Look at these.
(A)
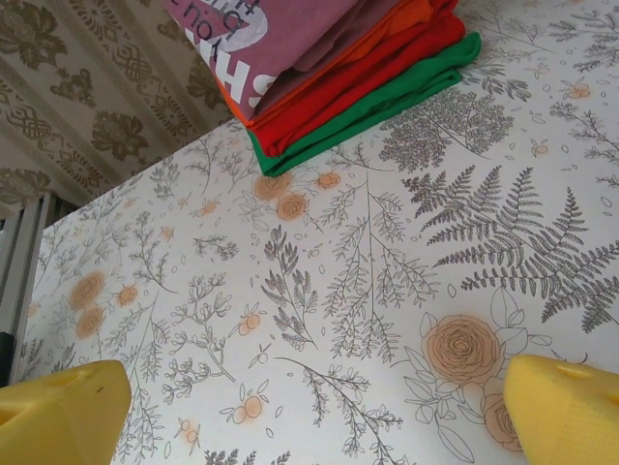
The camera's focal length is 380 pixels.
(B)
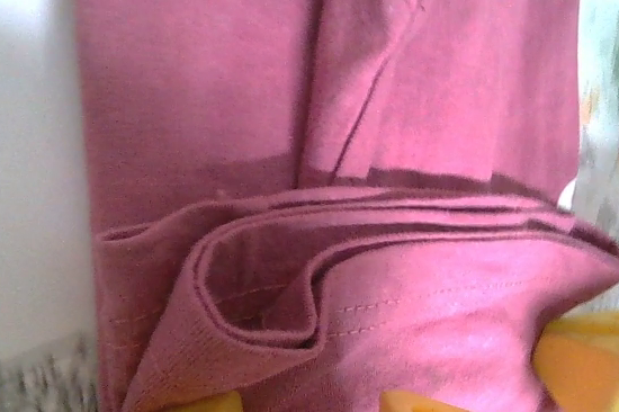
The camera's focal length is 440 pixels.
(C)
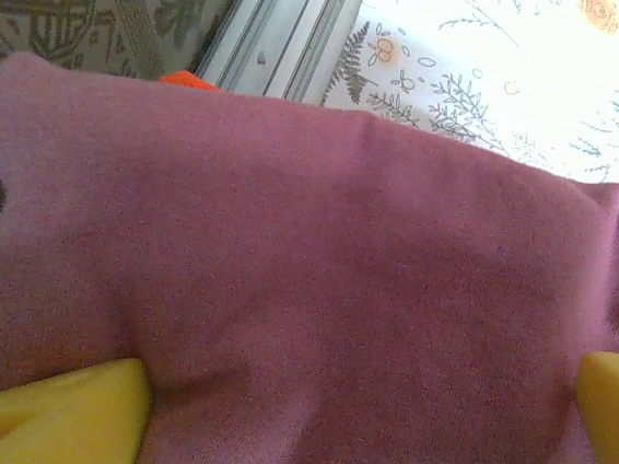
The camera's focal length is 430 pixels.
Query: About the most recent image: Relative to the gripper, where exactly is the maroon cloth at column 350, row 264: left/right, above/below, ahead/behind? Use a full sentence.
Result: Expressed in the hand's own frame, the displacement to the maroon cloth at column 350, row 264 is 0.003 m to the left, 0.022 m up and 0.011 m forward.
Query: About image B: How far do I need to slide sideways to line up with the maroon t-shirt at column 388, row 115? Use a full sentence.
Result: Taken left-right from the claw, the maroon t-shirt at column 388, row 115 is located 0.020 m to the right.
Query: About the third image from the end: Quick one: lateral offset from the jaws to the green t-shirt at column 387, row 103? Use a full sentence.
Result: With respect to the gripper tips, the lateral displacement of the green t-shirt at column 387, row 103 is 0.069 m to the right.
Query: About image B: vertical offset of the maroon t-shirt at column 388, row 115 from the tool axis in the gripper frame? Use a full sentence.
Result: The gripper's vertical error to the maroon t-shirt at column 388, row 115, expressed in its own frame, is 0.054 m up.
